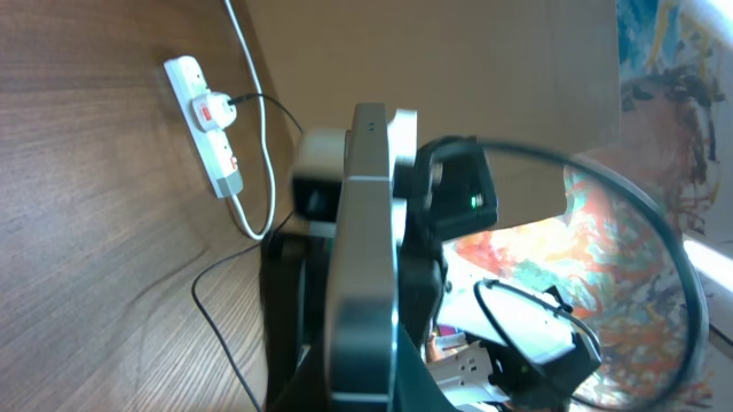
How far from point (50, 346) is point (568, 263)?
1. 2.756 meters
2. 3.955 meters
1.
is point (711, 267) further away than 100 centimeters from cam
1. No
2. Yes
2.
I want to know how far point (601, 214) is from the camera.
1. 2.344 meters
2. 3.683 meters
1.
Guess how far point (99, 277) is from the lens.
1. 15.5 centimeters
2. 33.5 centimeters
2.
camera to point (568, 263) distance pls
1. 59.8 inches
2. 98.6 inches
2.
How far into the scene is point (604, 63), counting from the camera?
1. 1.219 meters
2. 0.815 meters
2.
